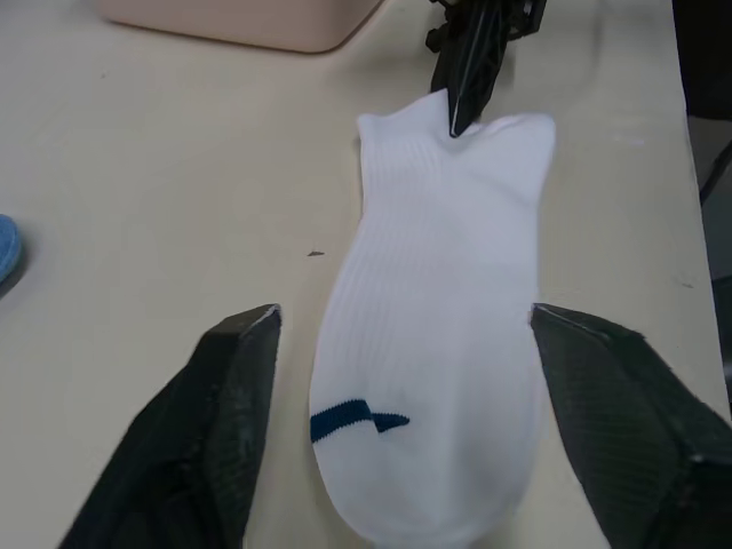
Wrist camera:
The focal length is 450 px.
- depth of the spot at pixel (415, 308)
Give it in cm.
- around 15.8 centimeters
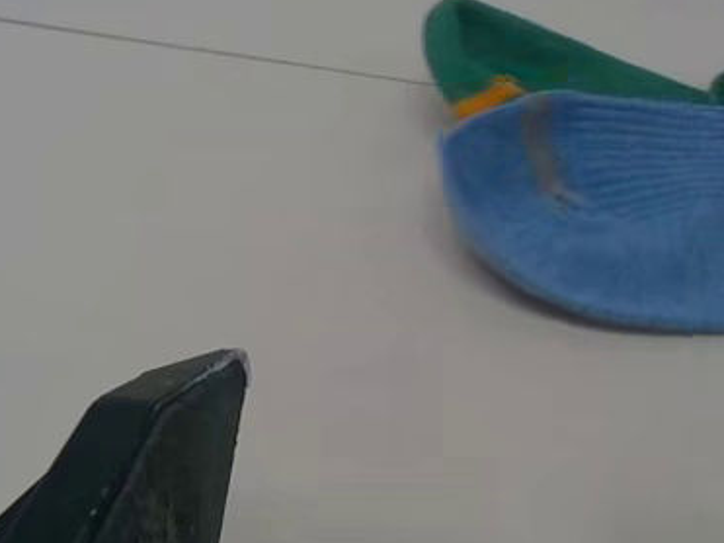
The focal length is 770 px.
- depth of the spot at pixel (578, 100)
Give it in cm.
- around 22.9 centimeters
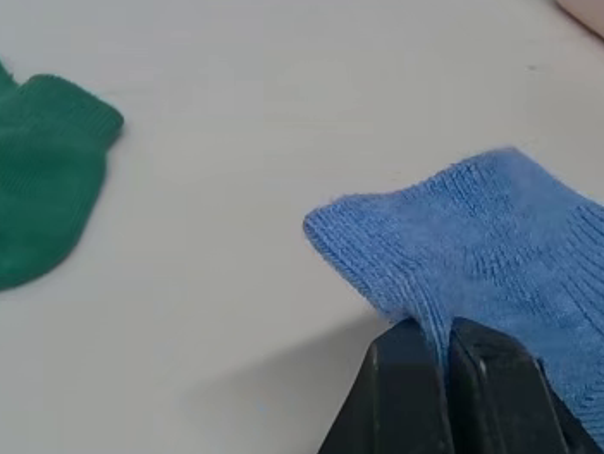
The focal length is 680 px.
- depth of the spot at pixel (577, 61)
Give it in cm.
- around 34.1 centimeters
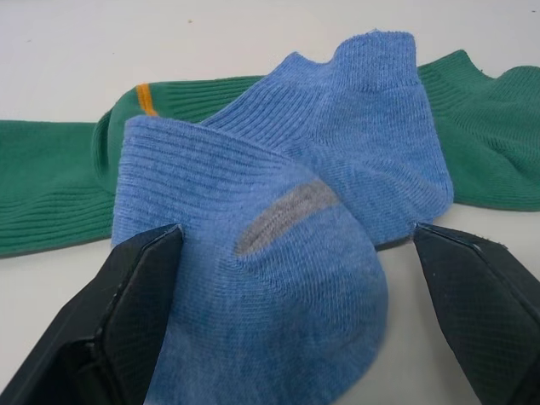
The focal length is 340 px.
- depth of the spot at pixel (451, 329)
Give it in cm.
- around 7.9 centimeters
